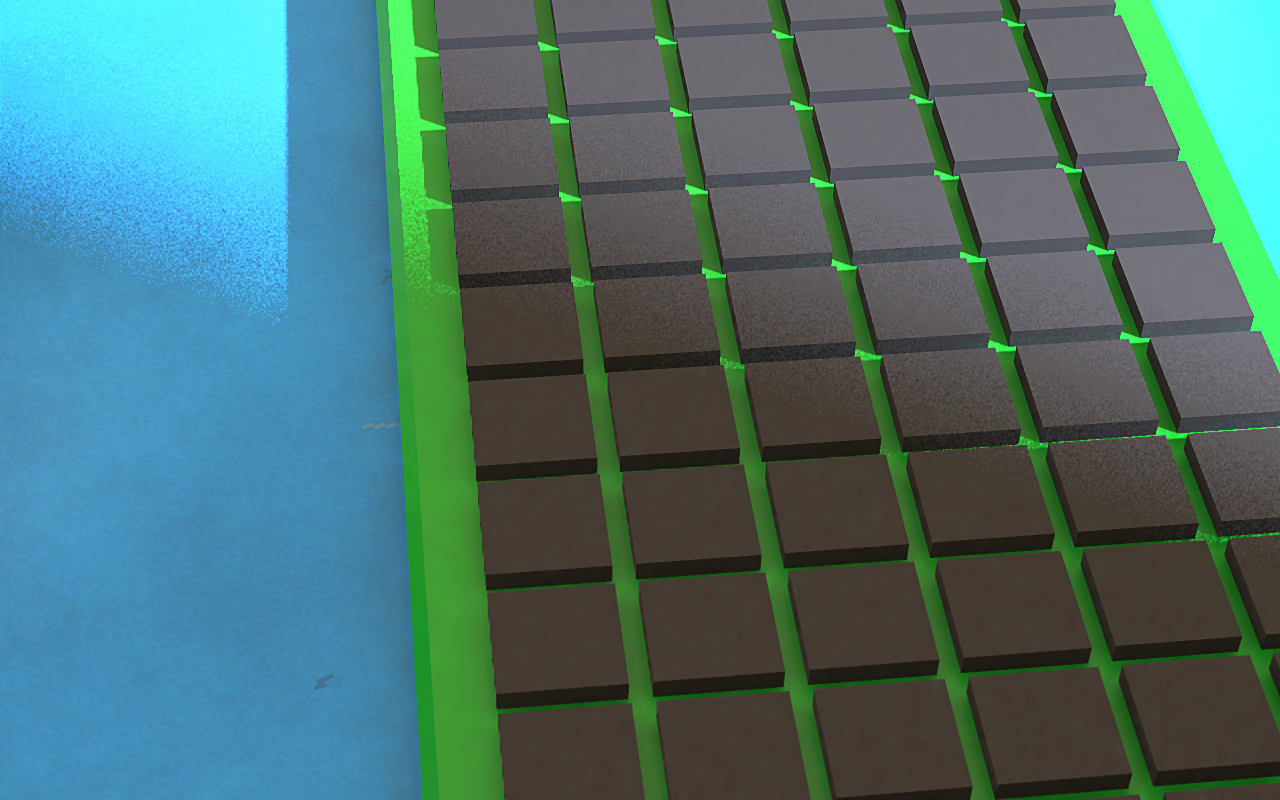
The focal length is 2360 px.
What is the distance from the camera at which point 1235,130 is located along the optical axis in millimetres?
391

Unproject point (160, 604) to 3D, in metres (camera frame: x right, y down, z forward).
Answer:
(-0.064, 0.027, 0.313)

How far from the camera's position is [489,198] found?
0.351 metres

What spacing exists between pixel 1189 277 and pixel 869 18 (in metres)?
0.075

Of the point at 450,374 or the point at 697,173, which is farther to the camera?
the point at 697,173

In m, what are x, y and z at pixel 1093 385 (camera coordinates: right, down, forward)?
(0.062, -0.002, 0.322)

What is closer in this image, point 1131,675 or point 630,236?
point 1131,675

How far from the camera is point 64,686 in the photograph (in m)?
0.303

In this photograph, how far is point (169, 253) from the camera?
364 mm

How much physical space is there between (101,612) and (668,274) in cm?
9.3

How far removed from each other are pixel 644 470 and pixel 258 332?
7.2 cm

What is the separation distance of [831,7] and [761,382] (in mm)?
90

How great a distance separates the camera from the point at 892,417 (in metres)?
0.321

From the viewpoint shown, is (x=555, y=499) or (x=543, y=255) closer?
(x=555, y=499)

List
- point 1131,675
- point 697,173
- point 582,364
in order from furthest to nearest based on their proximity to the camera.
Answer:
point 697,173, point 582,364, point 1131,675

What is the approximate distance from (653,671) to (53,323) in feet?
0.393

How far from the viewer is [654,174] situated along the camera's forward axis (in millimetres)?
353

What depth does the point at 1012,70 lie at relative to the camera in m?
0.373

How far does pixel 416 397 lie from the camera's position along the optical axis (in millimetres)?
322

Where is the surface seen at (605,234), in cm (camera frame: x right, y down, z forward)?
(-0.5, -2.4, 34.3)

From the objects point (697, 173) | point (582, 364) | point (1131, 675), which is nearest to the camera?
point (1131, 675)

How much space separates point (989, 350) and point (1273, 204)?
77 millimetres

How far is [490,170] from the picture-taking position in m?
0.353
